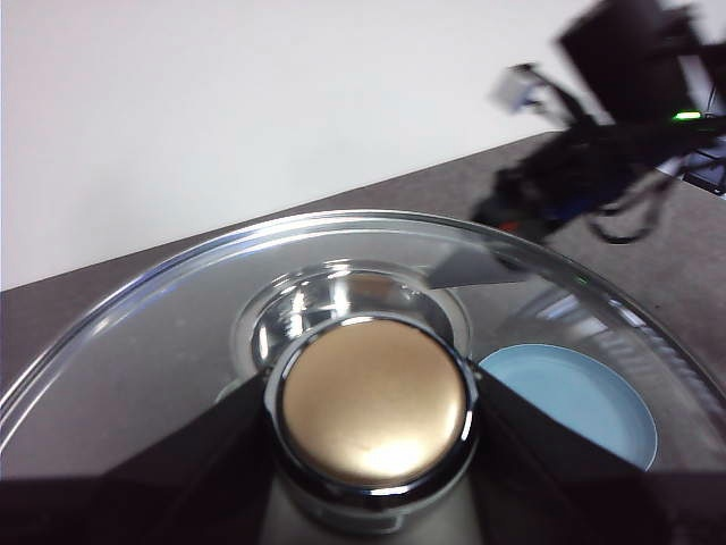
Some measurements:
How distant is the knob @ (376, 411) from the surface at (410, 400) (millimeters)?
About 7 mm, straight-line.

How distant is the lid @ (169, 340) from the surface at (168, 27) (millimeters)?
About 664 mm, straight-line.

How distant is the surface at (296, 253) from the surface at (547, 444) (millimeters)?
About 141 mm, straight-line.

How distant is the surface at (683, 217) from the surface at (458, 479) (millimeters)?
About 967 mm, straight-line.

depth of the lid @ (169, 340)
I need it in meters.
Roughly 0.193 m from the viewpoint.

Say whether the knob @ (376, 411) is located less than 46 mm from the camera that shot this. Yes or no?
No.

